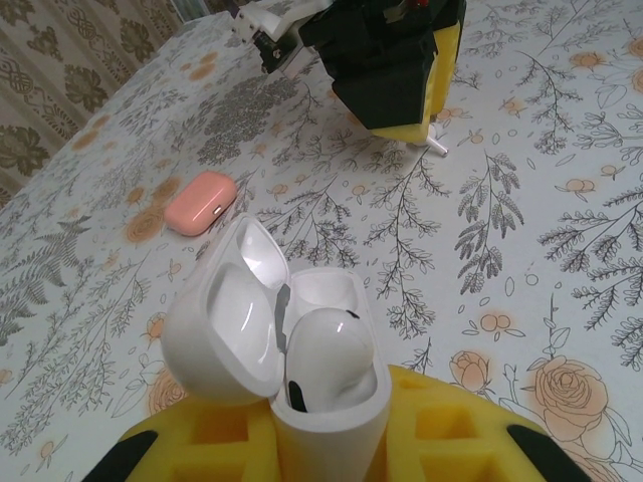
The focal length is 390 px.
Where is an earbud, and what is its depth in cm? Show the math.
Location: (332, 350)
Edge pixels: (285, 362), (373, 357)
Size in the image = sqrt((373 - 285)**2 + (362 - 357)**2) = 88 px
True size ~ 1.5 cm
Depth = focal length * true size / size in the image = 390 * 1.5 / 88 = 6.6 cm
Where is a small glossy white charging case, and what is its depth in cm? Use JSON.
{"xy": [231, 306], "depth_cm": 6.9}
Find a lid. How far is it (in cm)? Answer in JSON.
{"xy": [222, 340], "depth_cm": 5.6}
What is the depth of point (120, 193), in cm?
39.8
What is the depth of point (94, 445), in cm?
22.3
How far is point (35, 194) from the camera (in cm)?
46.8
